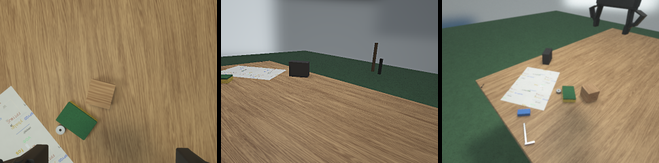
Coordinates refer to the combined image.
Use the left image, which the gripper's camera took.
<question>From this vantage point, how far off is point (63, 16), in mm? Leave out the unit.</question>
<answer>430</answer>
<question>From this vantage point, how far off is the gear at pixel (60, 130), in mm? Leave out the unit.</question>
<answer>424</answer>
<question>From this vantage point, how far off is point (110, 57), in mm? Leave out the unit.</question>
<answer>431</answer>
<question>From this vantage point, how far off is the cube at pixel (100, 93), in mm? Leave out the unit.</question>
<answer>375</answer>
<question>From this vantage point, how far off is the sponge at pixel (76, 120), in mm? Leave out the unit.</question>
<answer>408</answer>
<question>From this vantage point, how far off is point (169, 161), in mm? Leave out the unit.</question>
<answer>435</answer>
